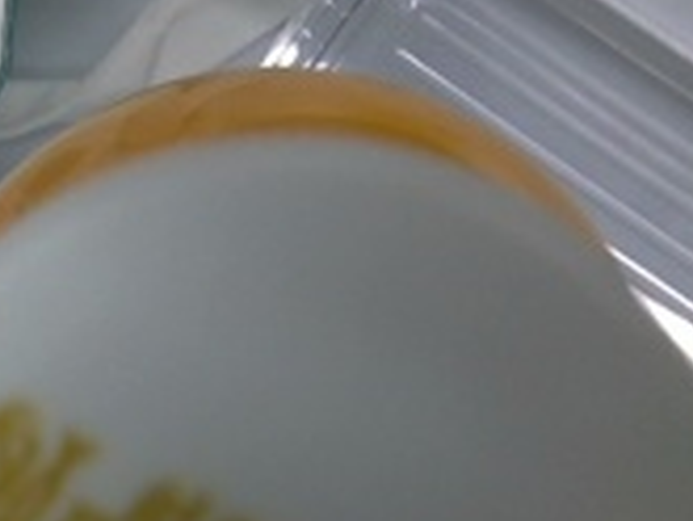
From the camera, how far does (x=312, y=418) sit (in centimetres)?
6.4

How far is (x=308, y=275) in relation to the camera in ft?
0.22

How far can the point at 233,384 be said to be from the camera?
0.208ft

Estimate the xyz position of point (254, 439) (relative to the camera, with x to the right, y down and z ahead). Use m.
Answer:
(-0.006, 0.012, 0.063)

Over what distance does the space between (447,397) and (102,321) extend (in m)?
0.03

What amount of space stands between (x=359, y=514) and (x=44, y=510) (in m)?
0.02

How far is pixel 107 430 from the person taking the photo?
0.202 feet

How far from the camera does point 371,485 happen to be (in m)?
0.06

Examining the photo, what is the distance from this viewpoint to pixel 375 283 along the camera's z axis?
0.07 metres

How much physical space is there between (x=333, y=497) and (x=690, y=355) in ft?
0.64

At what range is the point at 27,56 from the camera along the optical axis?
0.23 metres

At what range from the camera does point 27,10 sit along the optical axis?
23.3 centimetres

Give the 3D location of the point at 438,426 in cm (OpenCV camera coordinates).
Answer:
(0.6, 1.2, 6.6)

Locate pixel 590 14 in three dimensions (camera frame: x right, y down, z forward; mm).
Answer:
(57, -59, 243)

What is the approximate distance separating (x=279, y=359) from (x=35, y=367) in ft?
0.06

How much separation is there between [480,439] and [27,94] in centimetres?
19.6

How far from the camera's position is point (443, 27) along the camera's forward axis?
24.0 cm
